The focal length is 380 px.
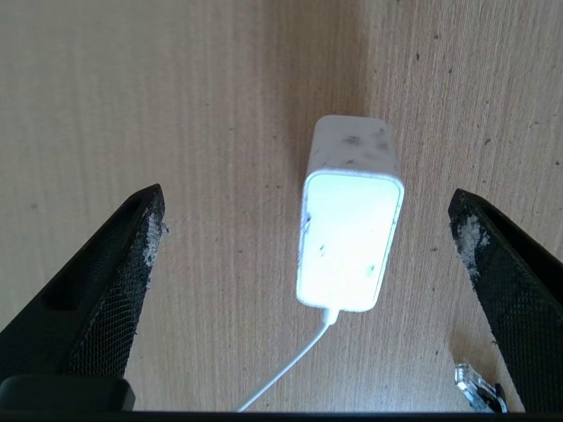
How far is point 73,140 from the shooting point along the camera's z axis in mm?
200

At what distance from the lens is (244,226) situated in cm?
20.3

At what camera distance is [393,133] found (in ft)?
0.590

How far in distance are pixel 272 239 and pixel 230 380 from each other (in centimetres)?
9.8

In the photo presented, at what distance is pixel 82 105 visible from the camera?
0.194m

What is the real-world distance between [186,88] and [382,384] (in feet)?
0.636

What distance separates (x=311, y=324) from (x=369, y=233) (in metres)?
0.100

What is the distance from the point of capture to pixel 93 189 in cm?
20.6

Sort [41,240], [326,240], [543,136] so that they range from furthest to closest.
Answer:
[41,240]
[543,136]
[326,240]

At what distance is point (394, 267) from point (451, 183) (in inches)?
1.99

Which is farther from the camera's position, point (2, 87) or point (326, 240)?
point (2, 87)

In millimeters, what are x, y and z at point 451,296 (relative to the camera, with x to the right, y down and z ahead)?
(89, 45, 198)

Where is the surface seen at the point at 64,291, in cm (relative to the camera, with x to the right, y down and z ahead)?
(-4.5, 1.7, 7.7)

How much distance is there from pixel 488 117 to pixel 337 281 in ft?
0.341

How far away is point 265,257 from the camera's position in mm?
206

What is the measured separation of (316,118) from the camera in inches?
7.19

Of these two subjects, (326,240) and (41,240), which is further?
(41,240)

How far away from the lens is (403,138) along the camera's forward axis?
0.180 m

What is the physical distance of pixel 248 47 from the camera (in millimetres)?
176

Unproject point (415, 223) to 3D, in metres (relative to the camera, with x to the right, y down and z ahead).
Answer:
(0.067, 0.006, 0.190)

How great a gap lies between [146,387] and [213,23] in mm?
219

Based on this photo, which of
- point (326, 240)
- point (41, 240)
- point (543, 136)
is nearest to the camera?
point (326, 240)

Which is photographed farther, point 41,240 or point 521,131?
point 41,240
